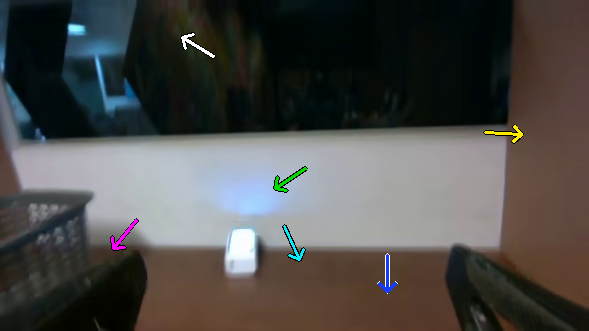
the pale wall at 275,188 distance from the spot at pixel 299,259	22.6 cm
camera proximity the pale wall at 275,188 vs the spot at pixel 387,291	The spot at pixel 387,291
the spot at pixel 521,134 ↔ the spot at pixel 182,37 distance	95.1 cm
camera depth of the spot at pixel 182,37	85.5 cm
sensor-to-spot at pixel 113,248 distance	103.9 cm
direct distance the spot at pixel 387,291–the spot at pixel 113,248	91.6 cm
